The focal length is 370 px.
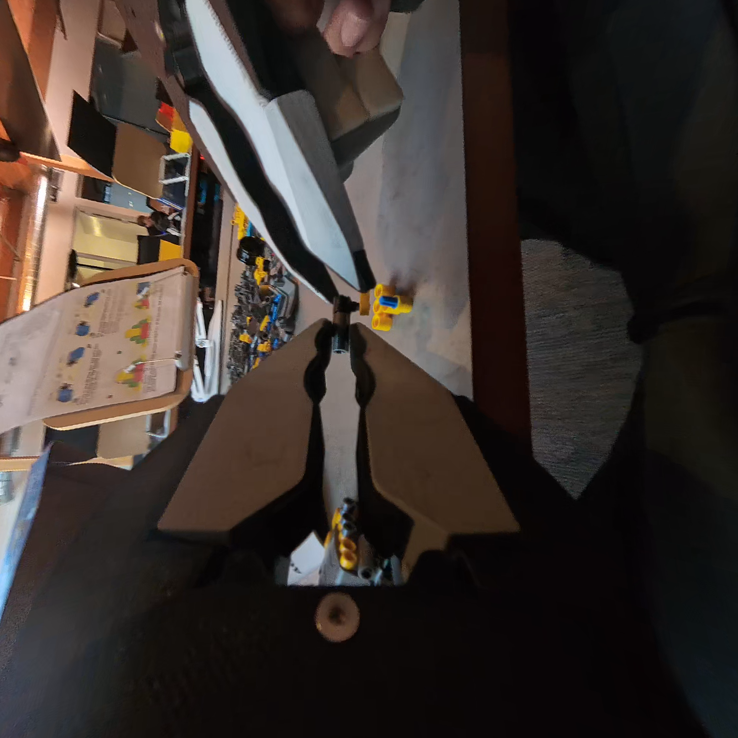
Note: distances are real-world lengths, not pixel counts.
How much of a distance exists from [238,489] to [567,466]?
0.854 meters

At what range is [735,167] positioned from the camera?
15.1 centimetres

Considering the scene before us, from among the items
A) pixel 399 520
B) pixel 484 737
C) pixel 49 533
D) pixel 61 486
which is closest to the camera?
pixel 484 737

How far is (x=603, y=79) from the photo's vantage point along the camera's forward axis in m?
0.188

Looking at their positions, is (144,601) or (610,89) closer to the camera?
(144,601)

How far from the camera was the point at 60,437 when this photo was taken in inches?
60.41

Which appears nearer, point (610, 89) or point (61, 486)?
point (610, 89)

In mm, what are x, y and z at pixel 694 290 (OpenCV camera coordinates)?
(133, -33, 162)

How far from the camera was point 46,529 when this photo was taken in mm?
308

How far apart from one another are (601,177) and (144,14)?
0.215 m

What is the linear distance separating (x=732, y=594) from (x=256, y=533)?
0.169 m

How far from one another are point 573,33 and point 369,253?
0.152 m

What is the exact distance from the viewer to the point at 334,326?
14.6 cm

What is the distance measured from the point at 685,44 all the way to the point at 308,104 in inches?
6.66

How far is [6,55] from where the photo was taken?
4184 mm

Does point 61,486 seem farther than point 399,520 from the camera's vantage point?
Yes

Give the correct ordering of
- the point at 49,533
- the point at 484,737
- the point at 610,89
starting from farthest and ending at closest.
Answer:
the point at 49,533
the point at 610,89
the point at 484,737

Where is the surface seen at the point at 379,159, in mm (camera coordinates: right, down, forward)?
(5, -123, 214)

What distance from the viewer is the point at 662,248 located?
174 millimetres

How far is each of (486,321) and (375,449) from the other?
0.291ft

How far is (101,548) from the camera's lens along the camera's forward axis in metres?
0.059

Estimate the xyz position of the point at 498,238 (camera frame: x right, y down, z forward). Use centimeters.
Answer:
(5.3, -5.5, 15.7)

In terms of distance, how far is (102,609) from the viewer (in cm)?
5.2
